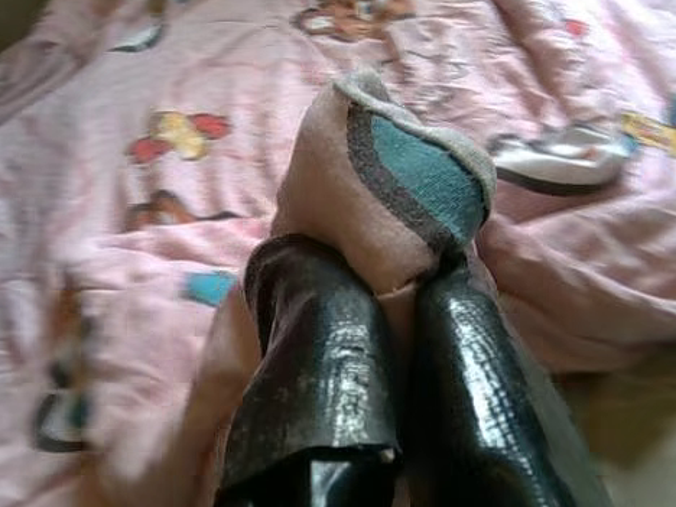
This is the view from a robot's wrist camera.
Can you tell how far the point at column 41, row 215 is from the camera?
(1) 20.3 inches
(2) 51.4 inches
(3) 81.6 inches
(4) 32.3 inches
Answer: 1
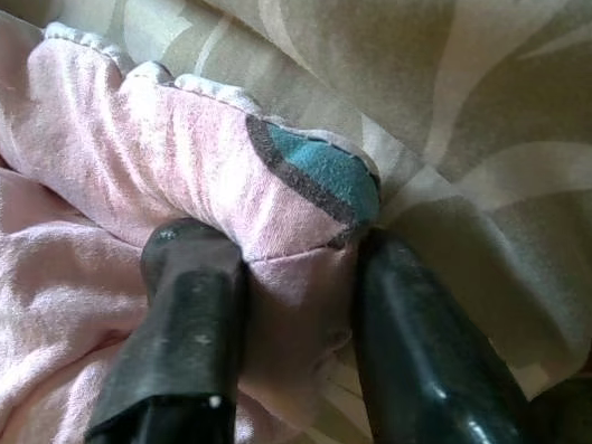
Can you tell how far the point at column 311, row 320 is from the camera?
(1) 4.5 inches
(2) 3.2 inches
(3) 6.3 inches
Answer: 2
